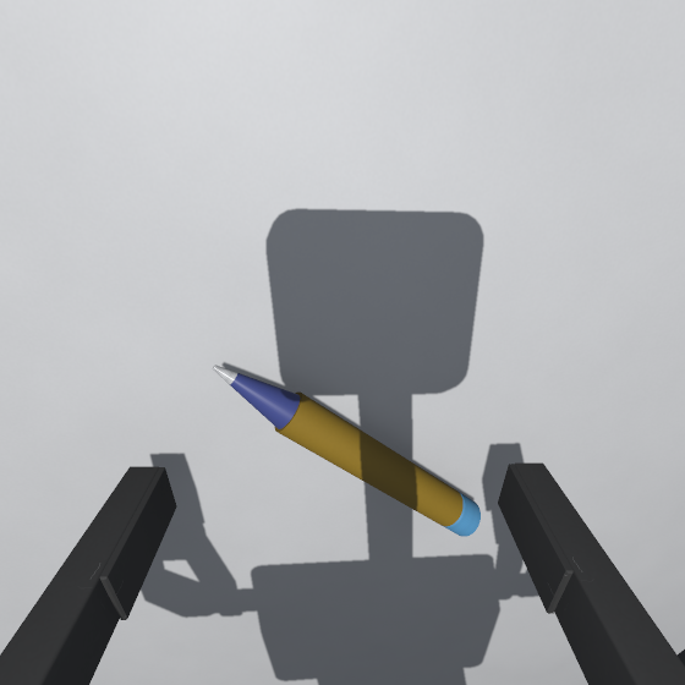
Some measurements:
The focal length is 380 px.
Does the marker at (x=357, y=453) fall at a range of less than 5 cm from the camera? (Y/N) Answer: N
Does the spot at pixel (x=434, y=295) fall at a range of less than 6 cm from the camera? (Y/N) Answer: N
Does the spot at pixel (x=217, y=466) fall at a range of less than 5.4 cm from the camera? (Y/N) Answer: N
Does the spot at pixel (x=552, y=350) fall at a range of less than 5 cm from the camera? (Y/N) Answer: N
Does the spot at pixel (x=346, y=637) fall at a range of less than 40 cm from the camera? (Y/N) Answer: Y
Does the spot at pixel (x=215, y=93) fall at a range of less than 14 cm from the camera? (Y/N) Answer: Y
